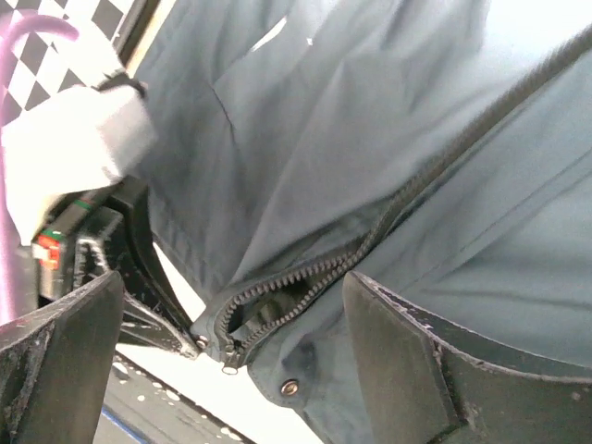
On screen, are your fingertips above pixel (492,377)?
Yes.

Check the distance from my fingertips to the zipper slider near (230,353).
It's 0.119 m.

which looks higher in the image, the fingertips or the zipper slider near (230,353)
In the image, the fingertips appear higher than the zipper slider near (230,353).

